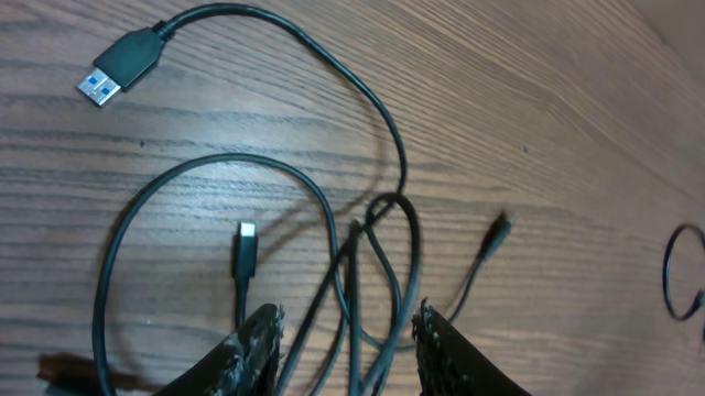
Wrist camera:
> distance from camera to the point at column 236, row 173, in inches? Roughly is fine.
The depth is 7 inches.
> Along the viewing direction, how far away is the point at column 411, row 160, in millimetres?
Looks like 249 millimetres.
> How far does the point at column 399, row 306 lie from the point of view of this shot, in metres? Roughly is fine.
The depth is 0.24 metres.
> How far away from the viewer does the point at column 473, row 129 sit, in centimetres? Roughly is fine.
Depth: 28 centimetres.
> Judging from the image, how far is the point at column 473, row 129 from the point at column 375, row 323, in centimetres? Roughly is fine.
I get 16 centimetres.
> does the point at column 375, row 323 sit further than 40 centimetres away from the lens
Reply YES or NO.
NO.
